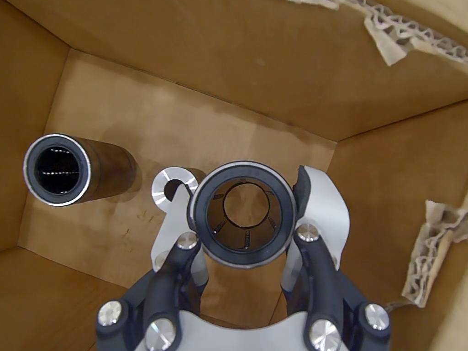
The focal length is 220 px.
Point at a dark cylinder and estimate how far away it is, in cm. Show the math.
Location: (65, 170)
Opposite edges: (73, 203), (85, 139)
Span in pixels = sqrt((85 - 73)**2 + (203 - 139)**2) = 65 px
Actual span ~ 4.6 cm
Distance = focal length * actual span / span in pixels = 220 * 4.6 / 65 = 15.6 cm
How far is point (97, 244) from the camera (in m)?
0.219
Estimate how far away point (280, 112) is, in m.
0.192
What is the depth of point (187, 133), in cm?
21.3
